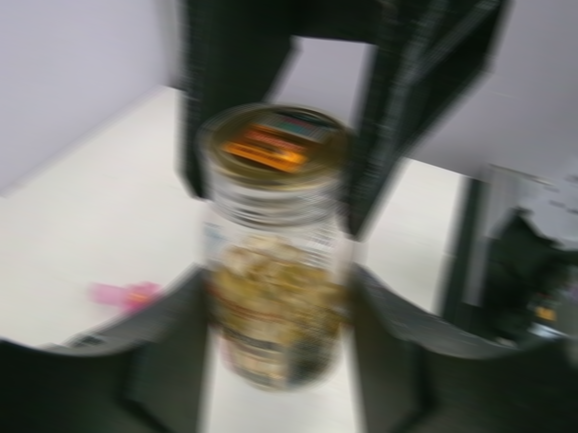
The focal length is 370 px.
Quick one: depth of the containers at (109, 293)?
Estimated at 487 mm.
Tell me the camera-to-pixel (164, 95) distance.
It's 870 mm away.
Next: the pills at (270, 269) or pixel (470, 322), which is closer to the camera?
The pills at (270, 269), it seems.
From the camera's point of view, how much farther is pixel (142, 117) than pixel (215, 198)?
I'd say 705 mm.
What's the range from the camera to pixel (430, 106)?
It's roughly 112 mm from the lens.
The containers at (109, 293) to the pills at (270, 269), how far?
I'd say 462 mm.
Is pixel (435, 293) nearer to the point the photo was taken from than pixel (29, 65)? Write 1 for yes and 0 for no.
1
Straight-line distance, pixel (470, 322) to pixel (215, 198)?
That's roughly 490 mm.
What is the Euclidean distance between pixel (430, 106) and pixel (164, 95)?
It comes to 866 mm.
